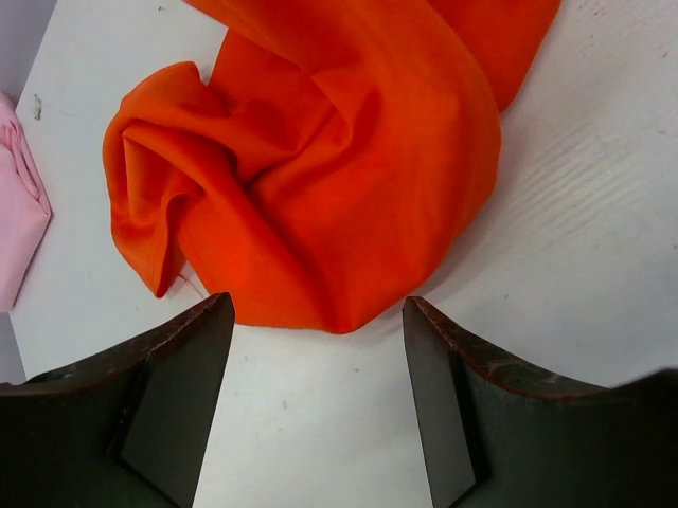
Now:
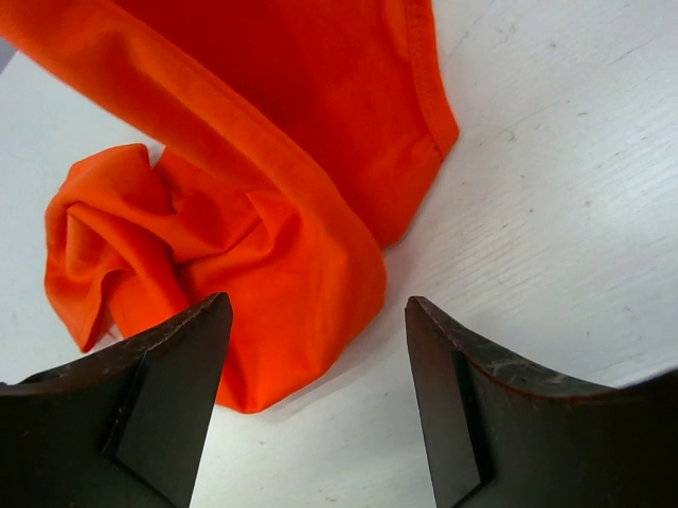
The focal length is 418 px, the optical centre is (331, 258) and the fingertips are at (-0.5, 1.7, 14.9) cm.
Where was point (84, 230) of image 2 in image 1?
[142, 158]
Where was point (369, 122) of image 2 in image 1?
out of view
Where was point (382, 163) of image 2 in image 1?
[487, 4]
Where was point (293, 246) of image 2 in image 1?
[376, 133]
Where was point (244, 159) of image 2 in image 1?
[314, 19]
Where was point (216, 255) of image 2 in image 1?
[288, 160]
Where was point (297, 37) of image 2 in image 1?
out of view
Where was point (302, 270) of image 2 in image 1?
[390, 160]
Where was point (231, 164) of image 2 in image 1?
[300, 29]
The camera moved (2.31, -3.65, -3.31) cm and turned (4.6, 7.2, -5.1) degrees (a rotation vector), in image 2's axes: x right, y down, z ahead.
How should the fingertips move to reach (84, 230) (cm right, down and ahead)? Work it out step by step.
Same point in image 1: (142, 158)
Lens distortion: small
Without the rotation = (142, 158) rotated by (-4.6, -7.2, 5.1) degrees = (88, 168)
Parallax in y = 168 − 230 = -62 px
Pixels from centre = 168 − 258 = -90 px
Depth = (focal length × move down − pixels from centre × move ahead) ÷ parallax = (418 × (-3.65) − (-90) × (-3.31)) ÷ (-62) = (-1525.7 − 297.9) ÷ (-62) = -1823.6 ÷ (-62) = 29.4 cm
Right of the camera ≈ -17.6 cm
Down from the camera ≈ -2.0 cm
Offset = (right, down, depth) − fingertips = (-17.6, -2.0, 29.4) − (-0.5, 1.7, 14.9) = (-17.1, -3.7, 14.5) cm
Between the fingers? no
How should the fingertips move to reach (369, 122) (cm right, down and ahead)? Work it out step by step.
Same point in image 1: out of view, so can't triangulate
Depth ≈ 23.8 cm
Right of the camera = (x − centre x) × depth ÷ focal length = (369 − 331) × 23.8 ÷ 418 = 2.2 cm
Down from the camera = (y − centre y) × depth ÷ focal length = (122 − 258) × 23.8 ÷ 418 = -7.7 cm
Offset = (right, down, depth) − fingertips = (2.2, -7.7, 23.8) − (-0.5, 1.7, 14.9) = (2.7, -9.4, 8.9) cm
Between the fingers? no
